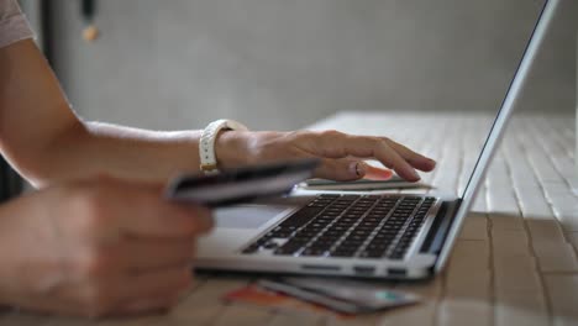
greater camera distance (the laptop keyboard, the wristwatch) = the wristwatch
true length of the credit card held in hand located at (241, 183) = 8.2 cm
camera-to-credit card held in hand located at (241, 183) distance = 63.5 cm
